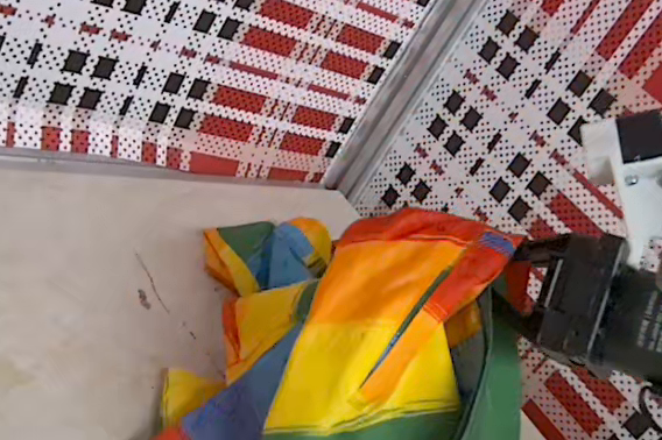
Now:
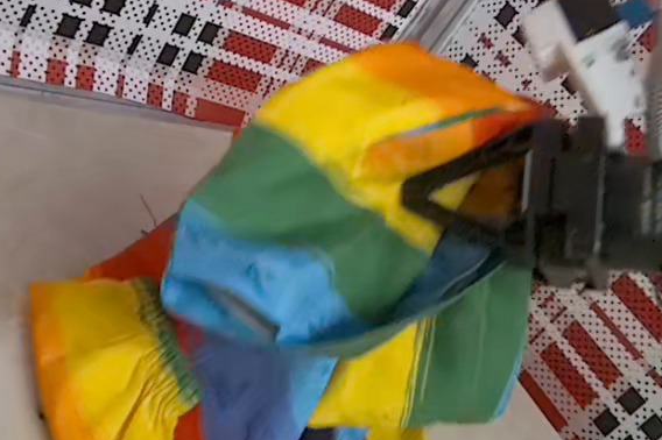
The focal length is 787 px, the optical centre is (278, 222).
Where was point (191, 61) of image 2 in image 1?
[183, 117]
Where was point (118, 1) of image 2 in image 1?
[107, 66]
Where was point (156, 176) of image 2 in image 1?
[152, 234]
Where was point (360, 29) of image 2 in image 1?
[348, 73]
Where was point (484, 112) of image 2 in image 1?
moved
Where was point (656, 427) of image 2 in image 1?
out of view
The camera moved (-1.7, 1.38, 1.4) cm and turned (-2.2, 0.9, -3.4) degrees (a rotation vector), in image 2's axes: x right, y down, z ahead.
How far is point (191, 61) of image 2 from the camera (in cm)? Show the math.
In image 1: (183, 117)
Lens distortion: small, but non-square pixels can throw off triangulation
Depth by eye ≈ 79.0 cm
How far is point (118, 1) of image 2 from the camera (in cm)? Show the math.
In image 1: (107, 66)
Lens distortion: small, but non-square pixels can throw off triangulation
Depth by eye ≈ 70.0 cm
